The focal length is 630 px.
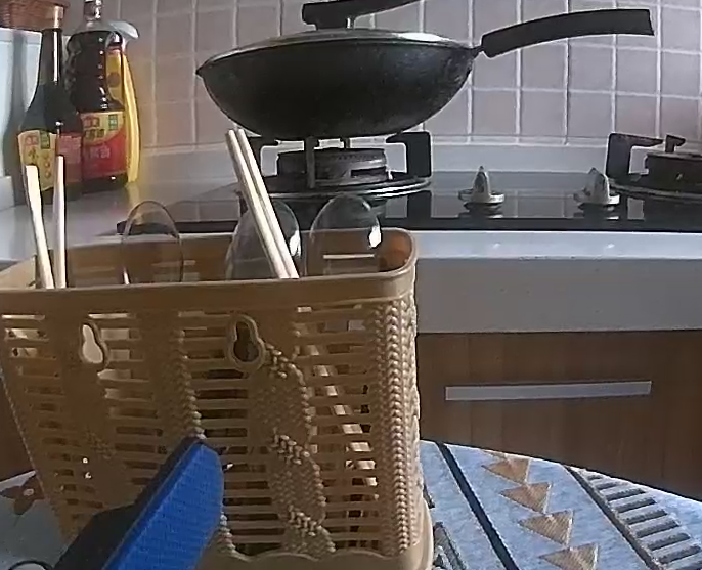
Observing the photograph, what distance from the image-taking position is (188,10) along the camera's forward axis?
0.95 metres

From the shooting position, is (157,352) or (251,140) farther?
(251,140)

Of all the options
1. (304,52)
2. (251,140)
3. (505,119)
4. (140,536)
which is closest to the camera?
(140,536)

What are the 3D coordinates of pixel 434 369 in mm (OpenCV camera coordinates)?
(55, 56, 412)

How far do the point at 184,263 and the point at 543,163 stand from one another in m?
0.73

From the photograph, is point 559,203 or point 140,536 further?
point 559,203

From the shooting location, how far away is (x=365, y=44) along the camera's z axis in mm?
543

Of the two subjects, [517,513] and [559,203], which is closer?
[517,513]

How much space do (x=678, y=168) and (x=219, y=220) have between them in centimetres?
47.3

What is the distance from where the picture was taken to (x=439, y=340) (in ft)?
1.33

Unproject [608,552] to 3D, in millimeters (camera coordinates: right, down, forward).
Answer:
(115, 127, 257)

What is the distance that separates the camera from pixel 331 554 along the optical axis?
254 mm

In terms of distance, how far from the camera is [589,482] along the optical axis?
311 mm

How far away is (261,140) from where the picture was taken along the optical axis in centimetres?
71.8

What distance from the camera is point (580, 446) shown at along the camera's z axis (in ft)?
1.36

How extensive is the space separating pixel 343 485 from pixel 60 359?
12.5 centimetres

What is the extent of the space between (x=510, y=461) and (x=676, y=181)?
0.42 metres

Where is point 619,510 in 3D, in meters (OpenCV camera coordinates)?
(0.133, 0.117, 0.286)

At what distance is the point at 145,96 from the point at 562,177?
2.260 ft

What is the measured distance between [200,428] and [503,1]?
2.773ft

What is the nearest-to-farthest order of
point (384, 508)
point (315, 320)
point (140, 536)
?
point (140, 536) < point (315, 320) < point (384, 508)

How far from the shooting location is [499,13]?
2.870 feet

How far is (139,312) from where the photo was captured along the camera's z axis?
22.3cm
